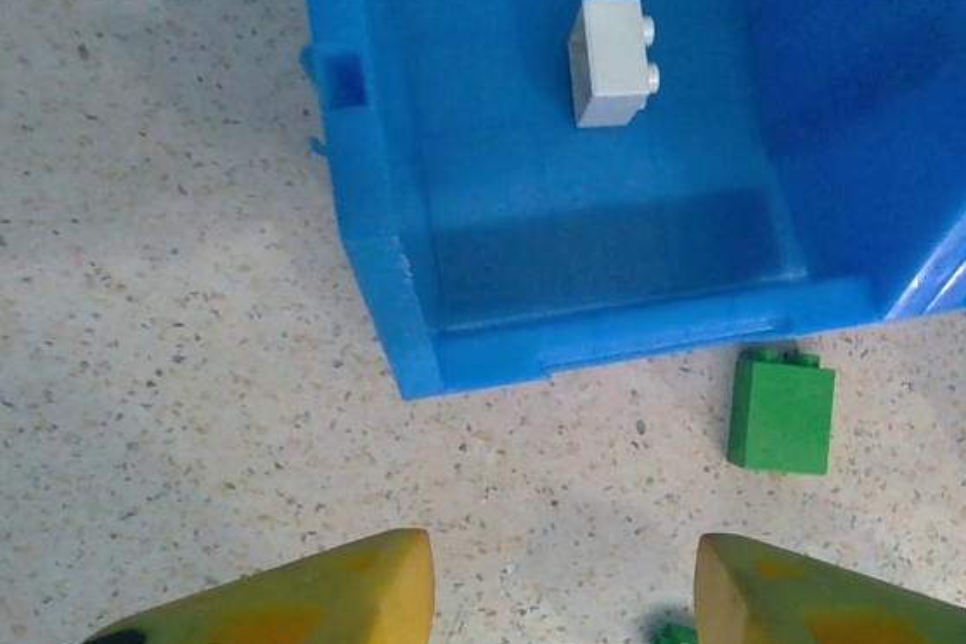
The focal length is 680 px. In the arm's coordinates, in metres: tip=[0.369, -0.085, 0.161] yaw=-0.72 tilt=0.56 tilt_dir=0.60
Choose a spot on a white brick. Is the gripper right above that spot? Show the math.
White brick: pixel (610, 63)
Spot straight below the gripper: (503, 446)
Offset right in the picture ≈ 0.031 m
Offset up in the picture ≈ 0.124 m
Picture right, in the arm's axes = (cos(yaw), sin(yaw)) = (cos(-0.72), sin(-0.72)) = (0.752, -0.659)
Picture up, in the arm's axes = (-sin(yaw), cos(yaw)) = (0.659, 0.752)
Move = offset right × picture right + offset up × picture up = 0.031 × (0.752, -0.659) + 0.124 × (0.659, 0.752) = (0.105, 0.073) m
Target = tip + move = (0.369, -0.085) + (0.105, 0.073) = (0.474, -0.012) m
Length of the move = √(0.105² + 0.073²) = 0.128 m
Lined up (within 0.02 m)? 0.128 ≥ 0.02, so no
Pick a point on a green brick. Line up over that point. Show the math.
Green brick: pixel (779, 409)
Spot straight below the gripper: (503, 446)
Offset right in the picture ≈ 0.097 m
Offset up in the picture ≈ 0.013 m
Picture right, in the arm's axes = (cos(yaw), sin(yaw)) = (cos(-0.72), sin(-0.72)) = (0.752, -0.659)
Picture up, in the arm's axes = (-sin(yaw), cos(yaw)) = (0.659, 0.752)
Move = offset right × picture right + offset up × picture up = 0.097 × (0.752, -0.659) + 0.013 × (0.659, 0.752) = (0.082, -0.054) m
Target = tip + move = (0.369, -0.085) + (0.082, -0.054) = (0.451, -0.139) m
Length of the move = √(0.082² + (-0.054)²) = 0.098 m
Lined up to begin with (within 0.02 m)? 0.098 ≥ 0.02, so no
